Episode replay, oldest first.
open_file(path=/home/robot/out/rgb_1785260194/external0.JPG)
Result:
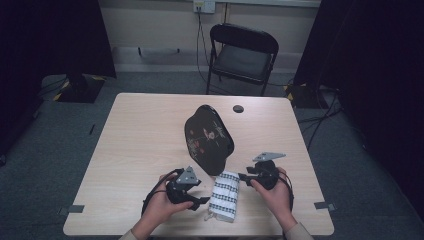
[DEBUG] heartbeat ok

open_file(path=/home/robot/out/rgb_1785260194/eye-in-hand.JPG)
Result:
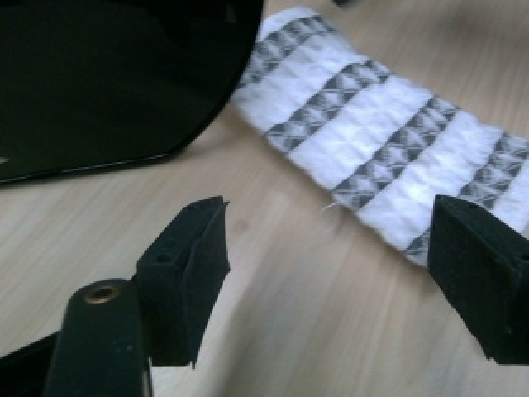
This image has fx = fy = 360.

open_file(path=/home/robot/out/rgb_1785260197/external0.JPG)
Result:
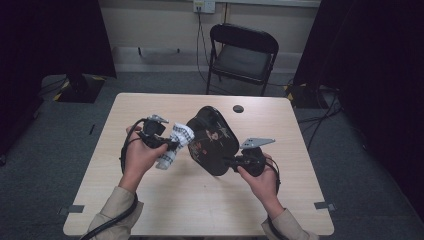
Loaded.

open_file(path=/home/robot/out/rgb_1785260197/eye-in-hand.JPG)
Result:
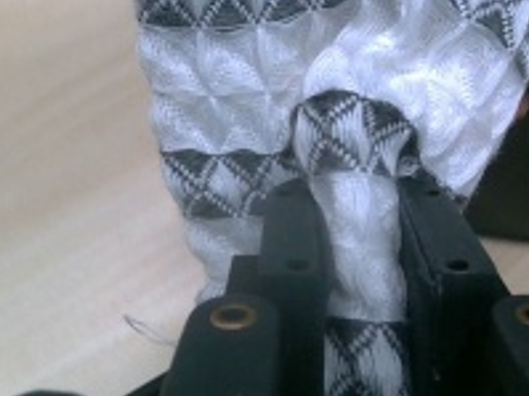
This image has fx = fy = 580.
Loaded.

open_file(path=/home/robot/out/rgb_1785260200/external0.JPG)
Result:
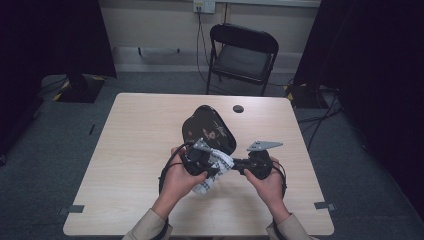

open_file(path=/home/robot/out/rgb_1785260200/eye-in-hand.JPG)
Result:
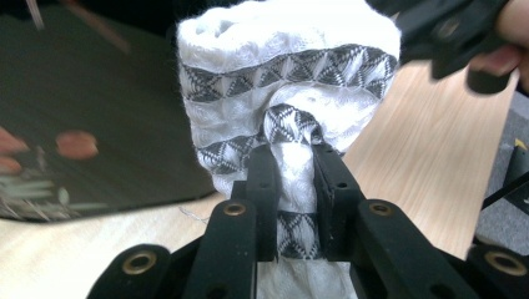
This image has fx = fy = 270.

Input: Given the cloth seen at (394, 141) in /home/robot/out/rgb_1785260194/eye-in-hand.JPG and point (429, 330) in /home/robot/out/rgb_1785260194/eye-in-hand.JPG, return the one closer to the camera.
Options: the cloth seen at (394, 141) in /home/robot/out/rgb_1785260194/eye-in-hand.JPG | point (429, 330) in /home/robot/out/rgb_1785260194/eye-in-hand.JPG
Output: point (429, 330) in /home/robot/out/rgb_1785260194/eye-in-hand.JPG
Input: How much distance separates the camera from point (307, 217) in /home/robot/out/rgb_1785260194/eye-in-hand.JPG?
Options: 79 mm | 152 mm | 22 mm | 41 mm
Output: 152 mm
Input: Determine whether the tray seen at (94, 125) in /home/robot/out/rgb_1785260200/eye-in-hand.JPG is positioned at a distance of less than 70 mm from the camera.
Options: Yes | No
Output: No
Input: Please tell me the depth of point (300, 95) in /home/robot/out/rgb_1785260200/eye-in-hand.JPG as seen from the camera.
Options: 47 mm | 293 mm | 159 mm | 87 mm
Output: 87 mm
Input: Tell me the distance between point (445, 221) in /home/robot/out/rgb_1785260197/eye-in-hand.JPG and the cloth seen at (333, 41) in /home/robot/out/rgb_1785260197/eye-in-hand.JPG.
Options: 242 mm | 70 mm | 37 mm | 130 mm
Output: 37 mm
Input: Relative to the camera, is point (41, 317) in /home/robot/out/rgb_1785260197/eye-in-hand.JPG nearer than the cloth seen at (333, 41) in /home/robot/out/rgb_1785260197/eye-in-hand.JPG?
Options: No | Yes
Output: No
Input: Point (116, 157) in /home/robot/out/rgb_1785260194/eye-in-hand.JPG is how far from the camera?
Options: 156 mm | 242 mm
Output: 156 mm
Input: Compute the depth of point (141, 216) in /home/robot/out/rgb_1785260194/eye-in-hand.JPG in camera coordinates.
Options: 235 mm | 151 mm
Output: 151 mm
